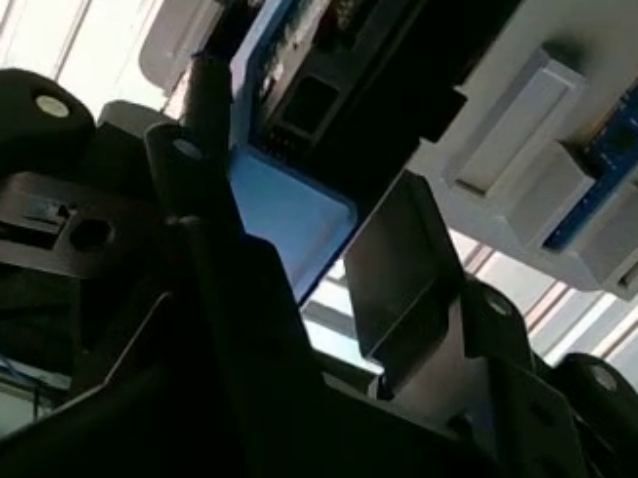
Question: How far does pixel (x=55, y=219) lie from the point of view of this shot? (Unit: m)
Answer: Approximately 0.099m.

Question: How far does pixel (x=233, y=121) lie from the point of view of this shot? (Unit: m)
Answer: Approximately 0.123m.

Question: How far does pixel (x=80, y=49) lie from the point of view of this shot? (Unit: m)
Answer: Approximately 0.261m.

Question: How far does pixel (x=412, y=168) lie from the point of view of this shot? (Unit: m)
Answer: Approximately 0.287m.

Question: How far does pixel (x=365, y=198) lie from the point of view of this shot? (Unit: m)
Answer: Approximately 0.119m.

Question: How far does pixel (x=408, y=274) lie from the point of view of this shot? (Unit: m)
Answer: Approximately 0.132m.

